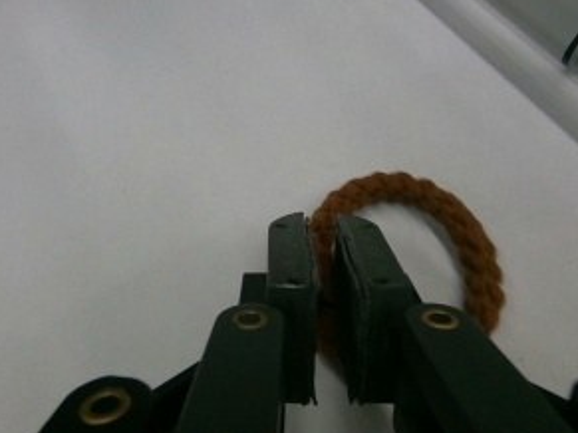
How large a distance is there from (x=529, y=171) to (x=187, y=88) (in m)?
0.11

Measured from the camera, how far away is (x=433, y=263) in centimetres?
11.2

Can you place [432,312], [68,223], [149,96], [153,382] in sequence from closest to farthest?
[432,312], [153,382], [68,223], [149,96]

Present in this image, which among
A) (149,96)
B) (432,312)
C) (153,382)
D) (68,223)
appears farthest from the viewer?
(149,96)

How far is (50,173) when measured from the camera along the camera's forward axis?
0.13 meters

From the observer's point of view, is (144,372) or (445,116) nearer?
(144,372)

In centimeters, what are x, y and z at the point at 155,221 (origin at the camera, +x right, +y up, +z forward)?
(-3.7, -0.1, 12.0)

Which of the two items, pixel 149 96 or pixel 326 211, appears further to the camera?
pixel 149 96

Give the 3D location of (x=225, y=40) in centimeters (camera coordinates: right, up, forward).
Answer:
(-2.2, 6.2, 15.2)

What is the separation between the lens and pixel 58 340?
10.6 centimetres

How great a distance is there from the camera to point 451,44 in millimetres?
147

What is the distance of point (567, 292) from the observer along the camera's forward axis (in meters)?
0.11

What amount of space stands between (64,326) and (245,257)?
1.92 inches

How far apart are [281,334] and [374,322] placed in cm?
1.6

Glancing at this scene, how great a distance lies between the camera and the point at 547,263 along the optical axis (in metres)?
0.11

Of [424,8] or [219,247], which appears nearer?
[219,247]

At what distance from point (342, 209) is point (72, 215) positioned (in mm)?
76

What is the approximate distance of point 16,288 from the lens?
0.11 m

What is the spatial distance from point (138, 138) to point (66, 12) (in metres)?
0.07

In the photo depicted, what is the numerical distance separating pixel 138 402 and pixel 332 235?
0.06m

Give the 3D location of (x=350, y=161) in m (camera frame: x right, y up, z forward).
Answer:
(0.018, 0.016, 0.127)

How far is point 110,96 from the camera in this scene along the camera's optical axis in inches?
5.60

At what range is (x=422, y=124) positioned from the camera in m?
0.13
